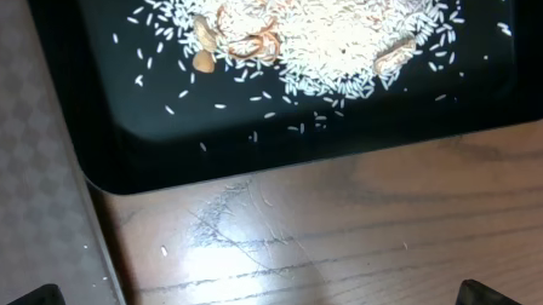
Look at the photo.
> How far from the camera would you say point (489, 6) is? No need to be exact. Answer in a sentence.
It's 9 inches away.
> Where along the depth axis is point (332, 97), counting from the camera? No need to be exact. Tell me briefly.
Roughly 10 inches.
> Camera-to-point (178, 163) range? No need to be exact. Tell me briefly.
Roughly 10 inches.
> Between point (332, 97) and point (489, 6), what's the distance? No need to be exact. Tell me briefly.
Approximately 4 inches.
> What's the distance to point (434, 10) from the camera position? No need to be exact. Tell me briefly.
9 inches or so.
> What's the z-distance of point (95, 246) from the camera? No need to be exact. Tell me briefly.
11 inches, roughly.
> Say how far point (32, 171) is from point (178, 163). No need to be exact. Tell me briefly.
About 4 inches.
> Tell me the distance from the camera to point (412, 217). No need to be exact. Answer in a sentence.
I'd say 11 inches.
